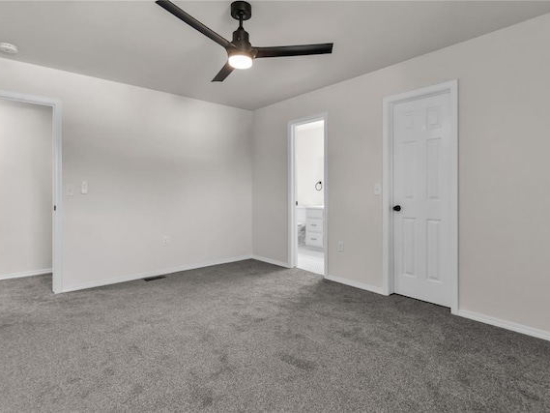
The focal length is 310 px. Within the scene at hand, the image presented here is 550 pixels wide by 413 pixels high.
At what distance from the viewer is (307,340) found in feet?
7.65

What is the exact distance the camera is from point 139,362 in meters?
2.07

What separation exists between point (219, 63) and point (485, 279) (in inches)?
127

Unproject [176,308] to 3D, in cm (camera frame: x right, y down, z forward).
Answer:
(-95, 98, 303)

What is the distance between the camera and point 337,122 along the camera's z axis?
12.5 ft

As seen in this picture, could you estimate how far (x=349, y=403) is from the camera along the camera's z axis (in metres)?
1.64

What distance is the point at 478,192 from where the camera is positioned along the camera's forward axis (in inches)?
104

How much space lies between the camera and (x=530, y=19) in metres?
2.35

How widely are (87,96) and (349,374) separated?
3.91 meters

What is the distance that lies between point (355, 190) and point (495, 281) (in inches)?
64.1

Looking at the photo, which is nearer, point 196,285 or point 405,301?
point 405,301

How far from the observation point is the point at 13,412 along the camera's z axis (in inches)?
63.2

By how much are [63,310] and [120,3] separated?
2.69m

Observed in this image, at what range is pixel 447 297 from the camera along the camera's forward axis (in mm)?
2955

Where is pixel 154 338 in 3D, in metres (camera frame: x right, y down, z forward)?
(-0.92, 1.01, 2.42)

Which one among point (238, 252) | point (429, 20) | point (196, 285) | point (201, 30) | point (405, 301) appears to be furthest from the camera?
point (238, 252)

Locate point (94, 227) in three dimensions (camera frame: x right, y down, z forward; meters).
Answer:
(-2.14, 0.25, 3.75)

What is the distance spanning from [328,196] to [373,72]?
1.51 metres

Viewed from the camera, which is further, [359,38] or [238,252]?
[238,252]

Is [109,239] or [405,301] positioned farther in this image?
[109,239]

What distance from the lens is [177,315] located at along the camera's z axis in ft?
9.32

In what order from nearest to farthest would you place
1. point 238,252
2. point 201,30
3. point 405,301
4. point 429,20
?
1. point 201,30
2. point 429,20
3. point 405,301
4. point 238,252

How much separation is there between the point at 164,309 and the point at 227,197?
2.28 metres
